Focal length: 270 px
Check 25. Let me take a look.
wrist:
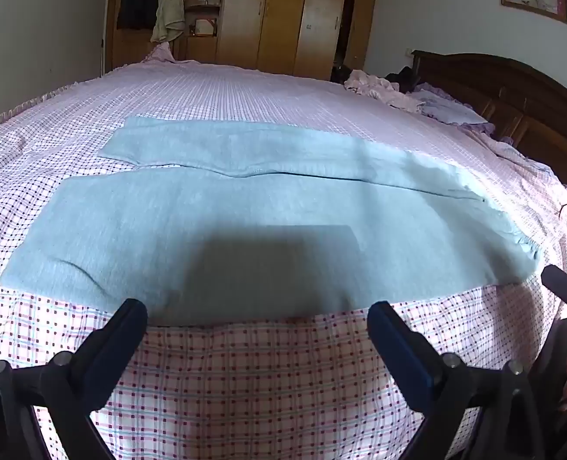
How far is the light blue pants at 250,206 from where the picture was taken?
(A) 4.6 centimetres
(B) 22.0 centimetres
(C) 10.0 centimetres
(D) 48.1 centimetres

(B)

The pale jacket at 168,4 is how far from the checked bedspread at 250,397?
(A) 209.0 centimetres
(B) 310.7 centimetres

(B)

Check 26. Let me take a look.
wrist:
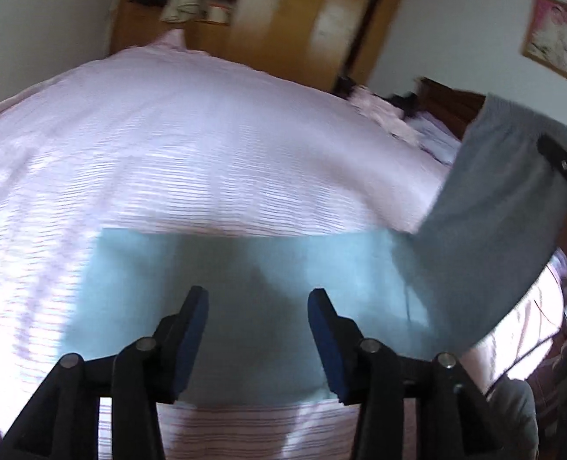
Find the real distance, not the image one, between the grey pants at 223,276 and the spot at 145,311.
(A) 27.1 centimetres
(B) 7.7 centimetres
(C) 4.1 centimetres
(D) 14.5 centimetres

(B)

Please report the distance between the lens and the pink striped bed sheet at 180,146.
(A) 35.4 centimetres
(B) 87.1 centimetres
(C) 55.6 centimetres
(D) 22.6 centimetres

(A)

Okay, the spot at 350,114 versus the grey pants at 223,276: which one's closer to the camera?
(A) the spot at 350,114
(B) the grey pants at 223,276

(B)

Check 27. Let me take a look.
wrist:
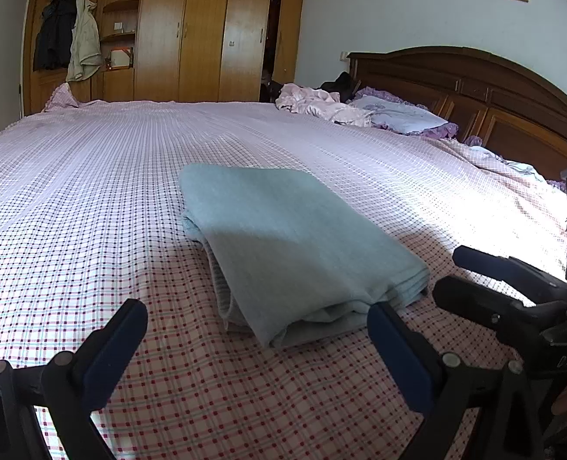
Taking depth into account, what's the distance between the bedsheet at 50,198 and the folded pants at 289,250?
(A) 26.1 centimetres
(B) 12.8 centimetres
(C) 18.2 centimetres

(A)

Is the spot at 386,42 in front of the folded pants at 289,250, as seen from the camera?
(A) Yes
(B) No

(B)

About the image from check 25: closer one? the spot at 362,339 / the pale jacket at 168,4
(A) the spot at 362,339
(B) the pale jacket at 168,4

(A)

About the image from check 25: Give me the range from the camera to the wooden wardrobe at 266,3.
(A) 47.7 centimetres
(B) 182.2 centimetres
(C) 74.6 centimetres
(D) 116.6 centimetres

(B)

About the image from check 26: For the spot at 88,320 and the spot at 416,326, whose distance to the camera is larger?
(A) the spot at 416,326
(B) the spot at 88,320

(A)

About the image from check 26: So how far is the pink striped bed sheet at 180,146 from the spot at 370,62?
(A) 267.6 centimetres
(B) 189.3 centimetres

(A)

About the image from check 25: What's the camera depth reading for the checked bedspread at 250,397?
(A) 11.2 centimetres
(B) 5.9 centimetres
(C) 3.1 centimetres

(A)

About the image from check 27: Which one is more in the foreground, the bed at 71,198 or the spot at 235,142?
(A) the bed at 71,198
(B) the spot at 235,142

(A)

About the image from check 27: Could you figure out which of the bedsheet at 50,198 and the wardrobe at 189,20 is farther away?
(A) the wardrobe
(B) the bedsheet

(A)

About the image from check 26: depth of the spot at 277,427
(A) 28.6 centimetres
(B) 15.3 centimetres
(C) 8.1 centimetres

(B)

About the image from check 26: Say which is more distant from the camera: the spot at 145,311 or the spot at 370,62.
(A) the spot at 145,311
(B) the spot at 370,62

(B)

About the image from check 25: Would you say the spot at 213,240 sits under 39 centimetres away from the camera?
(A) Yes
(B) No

(A)

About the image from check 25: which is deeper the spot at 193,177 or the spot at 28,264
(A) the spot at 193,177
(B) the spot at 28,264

(A)

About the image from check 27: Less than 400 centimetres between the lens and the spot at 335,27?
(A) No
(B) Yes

(B)

